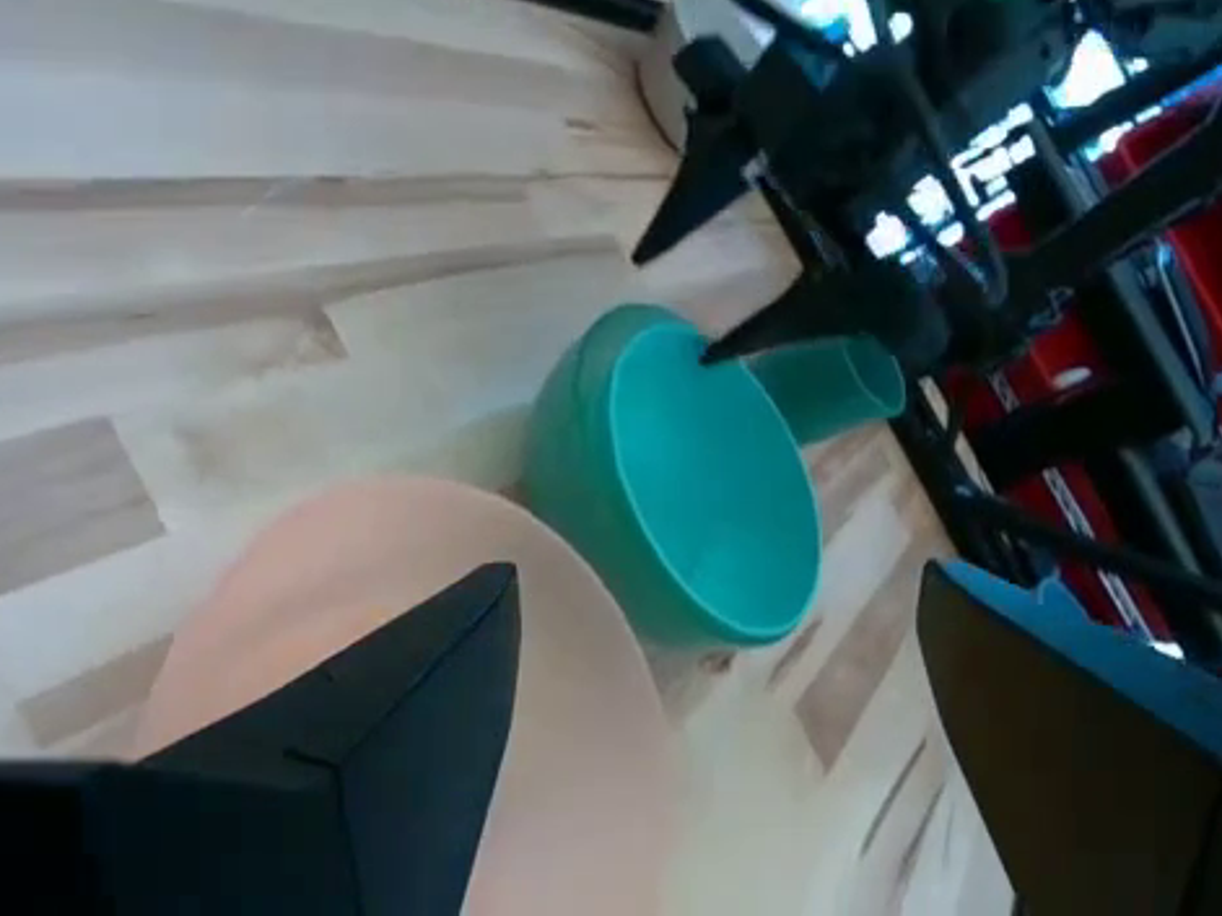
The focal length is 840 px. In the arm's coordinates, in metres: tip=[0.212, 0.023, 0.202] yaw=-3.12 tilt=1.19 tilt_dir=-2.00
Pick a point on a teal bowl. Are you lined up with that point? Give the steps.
Teal bowl: at (662, 470)
Where the gripper would land, going straight down: (85, 849)
Error right in the image ≈ 0.197 m
Error up in the image ≈ 0.210 m
Image right, in the arm's axes = (cos(yaw), sin(yaw)) = (cos(-3.12), sin(-3.12)) = (-1.000, -0.022)
Image up, in the arm's axes = (-sin(yaw), cos(yaw)) = (0.022, -1.000)
Move = error right · image right + error up · image up = 0.197 · (-1.000, -0.022) + 0.210 · (0.022, -1.000) = (-0.192, -0.214) m
Target = tip + move = (0.212, 0.023) + (-0.192, -0.214) = (0.020, -0.191) m
Length of the move = √((-0.192)² + (-0.214)²) = 0.288 m
Lined up (within 0.02 m)? 0.288 ≥ 0.02, so no
